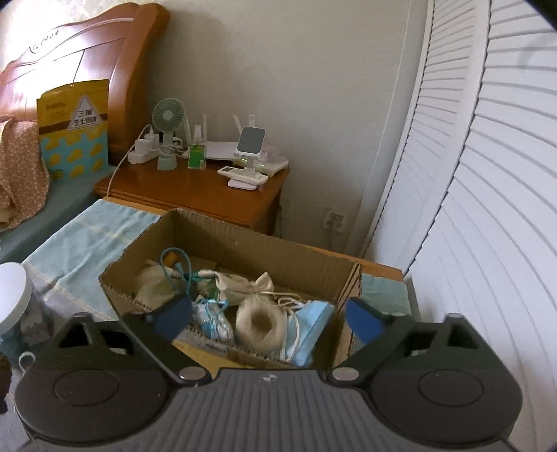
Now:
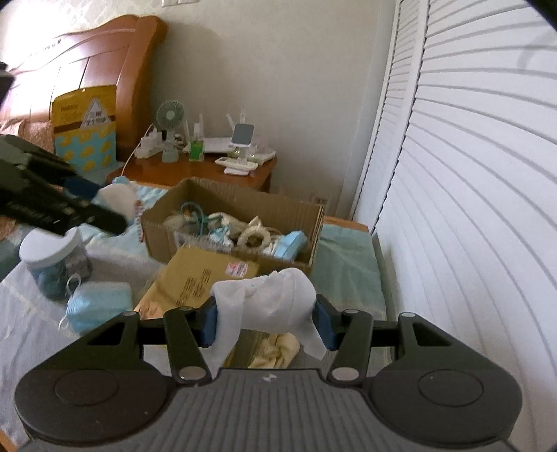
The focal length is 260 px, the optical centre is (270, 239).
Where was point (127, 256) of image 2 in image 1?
[95, 313]
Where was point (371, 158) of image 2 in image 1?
[396, 174]
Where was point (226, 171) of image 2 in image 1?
[231, 184]
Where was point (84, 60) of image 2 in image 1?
[79, 52]
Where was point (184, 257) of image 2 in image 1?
hidden
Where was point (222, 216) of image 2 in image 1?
[216, 275]
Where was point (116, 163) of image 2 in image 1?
[108, 167]
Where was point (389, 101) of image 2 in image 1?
[423, 110]
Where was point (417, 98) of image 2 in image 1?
[477, 115]
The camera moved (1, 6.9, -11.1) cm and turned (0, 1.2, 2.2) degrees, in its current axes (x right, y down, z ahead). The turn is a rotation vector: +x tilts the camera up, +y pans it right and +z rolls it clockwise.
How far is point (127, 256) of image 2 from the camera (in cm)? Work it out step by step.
Same point in image 1: (95, 313)
Lens distortion: too large to triangulate
Estimated depth ≈ 34.4 cm
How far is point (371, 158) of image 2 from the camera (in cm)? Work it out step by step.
Same point in image 1: (396, 174)
Lens distortion: too large to triangulate
Estimated depth ≈ 82.0 cm
